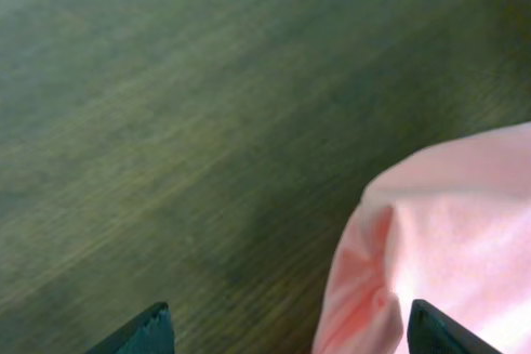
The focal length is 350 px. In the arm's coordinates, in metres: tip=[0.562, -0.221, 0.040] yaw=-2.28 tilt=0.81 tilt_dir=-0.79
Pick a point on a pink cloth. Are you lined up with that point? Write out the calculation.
Pink cloth: pixel (492, 227)
Spot straight below the gripper: (279, 321)
Offset right in the image ≈ 0.076 m
Offset up in the image ≈ 0.033 m
Image right, in the arm's axes = (cos(yaw), sin(yaw)) = (cos(-2.28), sin(-2.28)) = (-0.651, -0.759)
Image up, in the arm's axes = (-sin(yaw), cos(yaw)) = (0.759, -0.651)
Move = offset right × image right + offset up × image up = 0.076 × (-0.651, -0.759) + 0.033 × (0.759, -0.651) = (-0.024, -0.079) m
New position = tip + move = (0.562, -0.221) + (-0.024, -0.079) = (0.538, -0.300) m
Distance to move = √((-0.024)² + (-0.079)²) = 0.083 m
Lined up (within 0.02 m)? 0.083 ≥ 0.02, so no
